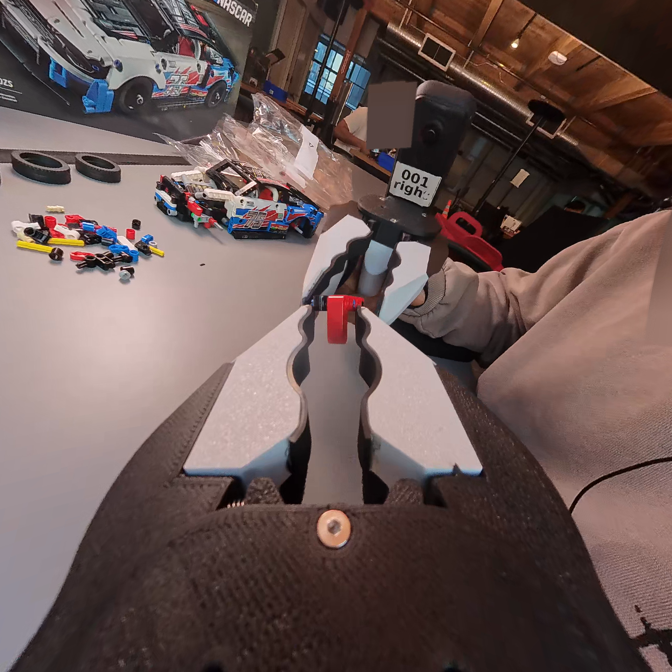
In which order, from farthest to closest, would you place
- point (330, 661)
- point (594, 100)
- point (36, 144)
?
point (594, 100) > point (36, 144) > point (330, 661)

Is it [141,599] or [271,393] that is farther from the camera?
[271,393]

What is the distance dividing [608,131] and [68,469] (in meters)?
7.457

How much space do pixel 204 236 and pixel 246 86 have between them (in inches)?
123.96

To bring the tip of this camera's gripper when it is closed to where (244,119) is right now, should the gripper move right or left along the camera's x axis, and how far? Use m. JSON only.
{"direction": "left", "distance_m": 0.207}

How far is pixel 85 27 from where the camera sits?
0.373 metres

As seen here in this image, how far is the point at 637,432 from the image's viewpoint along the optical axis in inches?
6.87

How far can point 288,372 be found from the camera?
9.1 cm

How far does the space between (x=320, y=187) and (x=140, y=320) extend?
1.500ft

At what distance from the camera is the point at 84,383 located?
0.168 metres

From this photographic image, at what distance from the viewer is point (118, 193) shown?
0.339 metres

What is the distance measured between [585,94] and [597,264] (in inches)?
265.17

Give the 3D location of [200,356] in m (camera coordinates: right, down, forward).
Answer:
(-0.105, 0.016, 0.219)

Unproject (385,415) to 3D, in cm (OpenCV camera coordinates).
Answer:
(1.3, 2.2, 7.7)

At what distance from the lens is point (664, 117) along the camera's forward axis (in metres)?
3.971

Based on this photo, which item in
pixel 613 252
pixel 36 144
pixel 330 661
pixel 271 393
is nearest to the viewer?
pixel 330 661

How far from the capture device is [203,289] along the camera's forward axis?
279mm

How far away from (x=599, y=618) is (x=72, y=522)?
180mm

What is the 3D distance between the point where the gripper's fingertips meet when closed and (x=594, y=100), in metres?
6.792

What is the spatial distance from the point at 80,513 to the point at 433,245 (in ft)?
0.858

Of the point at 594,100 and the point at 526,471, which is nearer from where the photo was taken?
the point at 526,471

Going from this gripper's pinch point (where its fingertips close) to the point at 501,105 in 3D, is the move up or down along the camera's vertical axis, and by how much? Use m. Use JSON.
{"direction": "up", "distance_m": 4.057}

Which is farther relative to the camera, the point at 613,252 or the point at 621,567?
the point at 613,252

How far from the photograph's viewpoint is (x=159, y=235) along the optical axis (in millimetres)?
312

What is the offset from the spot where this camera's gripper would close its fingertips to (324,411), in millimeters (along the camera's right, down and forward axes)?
(-9, 77, 81)

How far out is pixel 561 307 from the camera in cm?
27.3

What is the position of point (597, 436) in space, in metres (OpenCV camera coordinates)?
(0.178, 0.068, 0.192)
